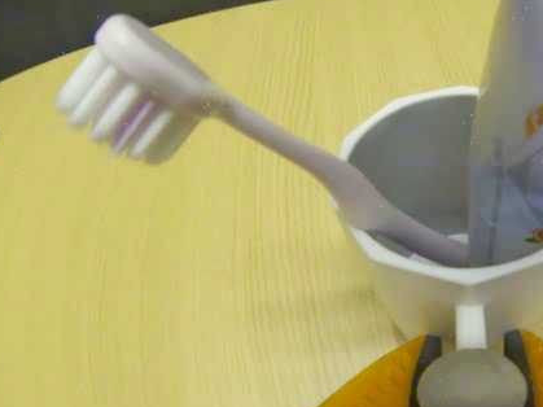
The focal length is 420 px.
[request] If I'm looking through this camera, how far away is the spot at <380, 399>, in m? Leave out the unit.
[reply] 0.096
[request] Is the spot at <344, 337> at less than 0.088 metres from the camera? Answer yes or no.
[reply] no
